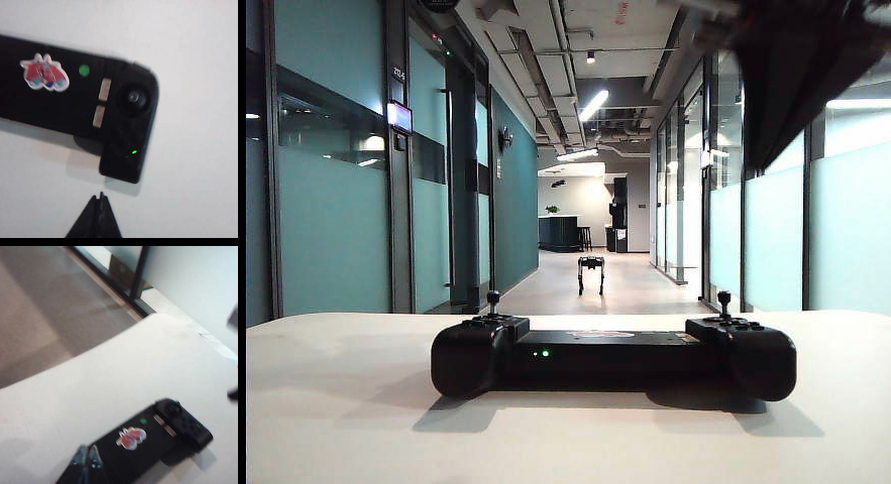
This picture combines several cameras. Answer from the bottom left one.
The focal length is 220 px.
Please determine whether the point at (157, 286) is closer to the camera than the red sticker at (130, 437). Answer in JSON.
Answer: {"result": false}
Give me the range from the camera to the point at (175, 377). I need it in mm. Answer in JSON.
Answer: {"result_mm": 496}
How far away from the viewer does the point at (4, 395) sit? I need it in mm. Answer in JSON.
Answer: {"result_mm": 377}
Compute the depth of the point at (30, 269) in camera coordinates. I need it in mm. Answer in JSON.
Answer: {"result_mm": 1707}
